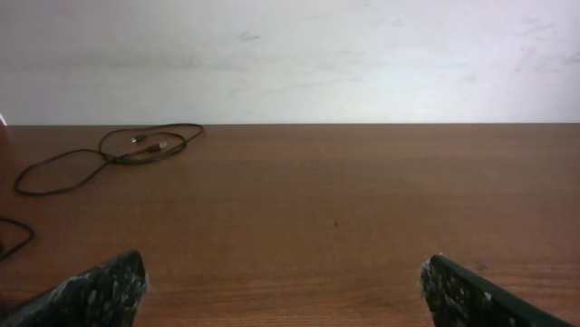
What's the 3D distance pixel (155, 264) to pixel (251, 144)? 285 millimetres.
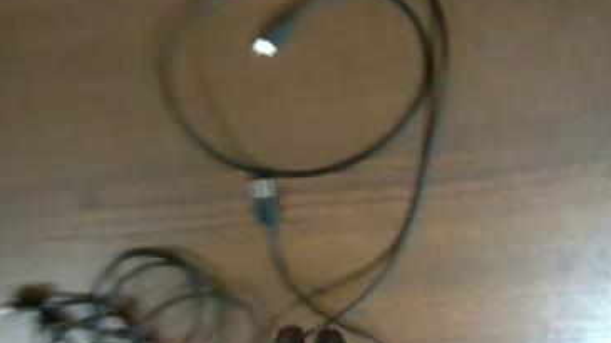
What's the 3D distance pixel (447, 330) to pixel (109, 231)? 240 millimetres.
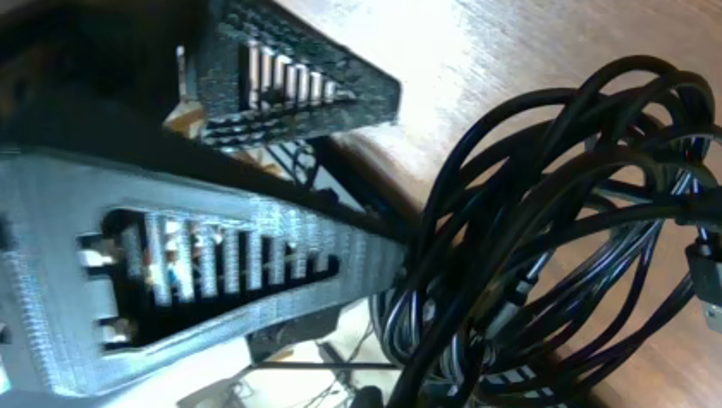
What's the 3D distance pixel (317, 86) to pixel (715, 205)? 133 millimetres.
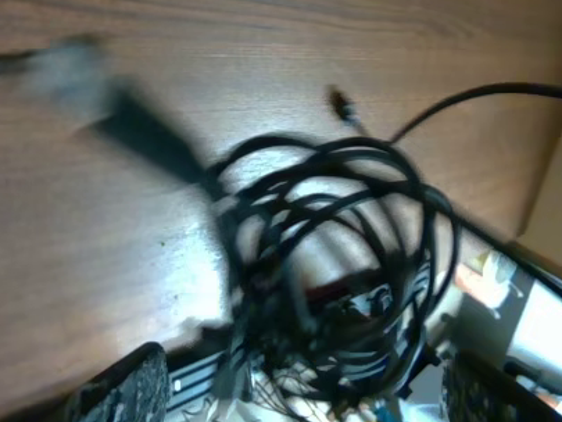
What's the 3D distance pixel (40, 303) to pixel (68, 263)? 38 millimetres.
